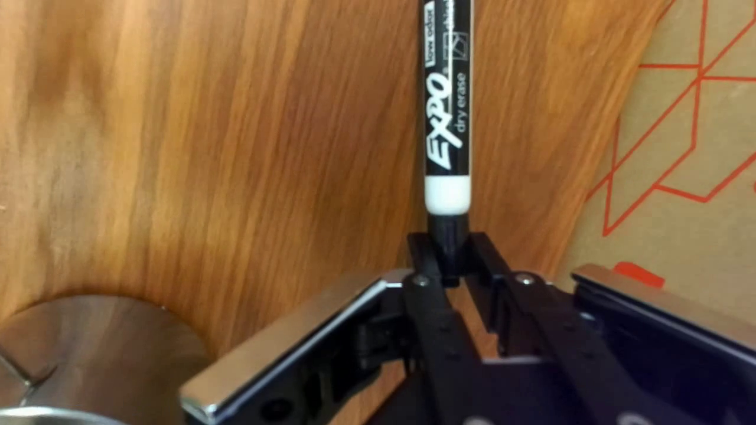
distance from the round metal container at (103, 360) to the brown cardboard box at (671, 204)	22 centimeters
